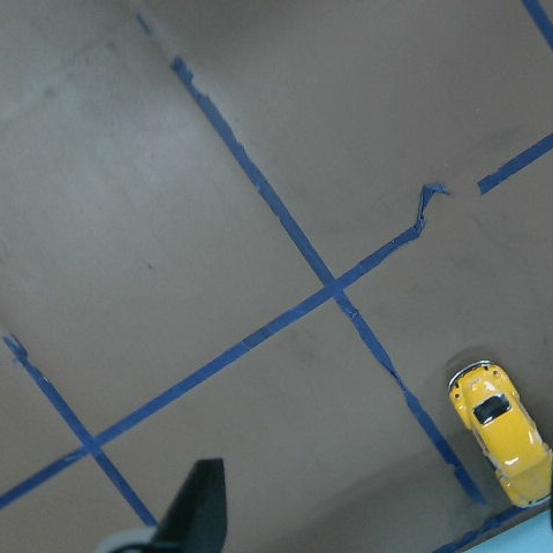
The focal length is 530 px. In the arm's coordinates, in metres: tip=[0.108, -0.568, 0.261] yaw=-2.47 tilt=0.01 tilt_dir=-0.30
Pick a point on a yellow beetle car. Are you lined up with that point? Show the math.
Yellow beetle car: at (485, 398)
Where the gripper would land: (363, 321)
Offset right in the image ≈ 0.090 m
Offset up in the image ≈ -0.055 m
Image right, in the arm's axes = (cos(yaw), sin(yaw)) = (cos(-2.47), sin(-2.47)) = (-0.783, -0.622)
Image up, in the arm's axes = (-sin(yaw), cos(yaw)) = (0.622, -0.783)
Move = offset right × image right + offset up × image up = 0.090 × (-0.783, -0.622) + (-0.055) × (0.622, -0.783) = (-0.105, -0.013) m
Target = tip + move = (0.108, -0.568) + (-0.105, -0.013) = (0.003, -0.581) m
Length of the move = √((-0.105)² + (-0.013)²) = 0.106 m
Lined up (within 0.02 m)? 0.106 ≥ 0.02, so no
